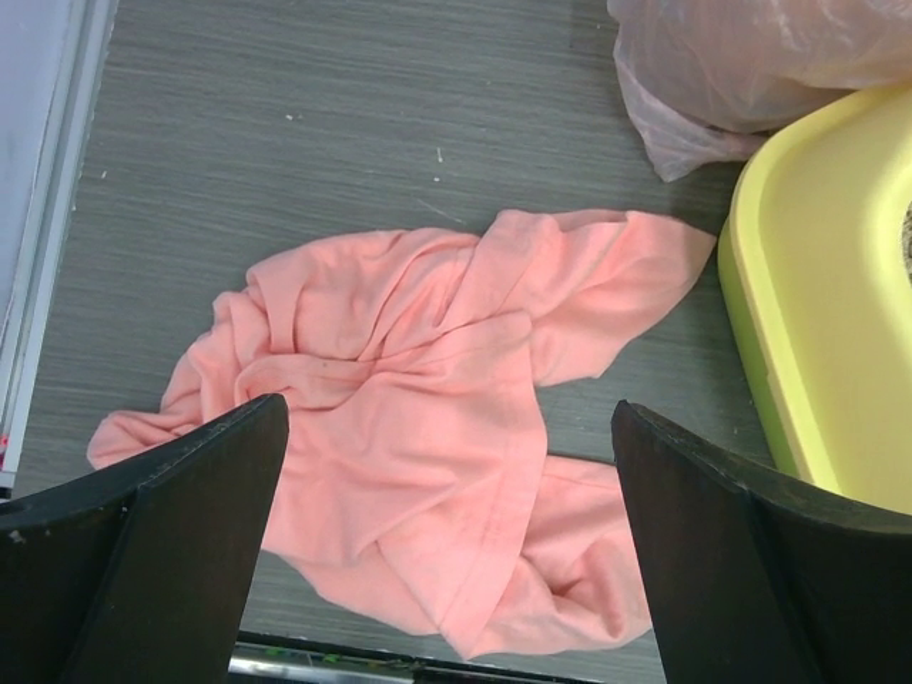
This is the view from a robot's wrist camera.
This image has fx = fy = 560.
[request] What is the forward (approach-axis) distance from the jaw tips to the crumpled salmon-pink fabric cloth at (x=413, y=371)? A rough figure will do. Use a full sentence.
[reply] For the fingertips to be even with the crumpled salmon-pink fabric cloth at (x=413, y=371), the arm must advance 5 inches.
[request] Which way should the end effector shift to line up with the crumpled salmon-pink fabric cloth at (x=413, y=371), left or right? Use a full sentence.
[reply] Relative to the gripper, the crumpled salmon-pink fabric cloth at (x=413, y=371) is on the left.
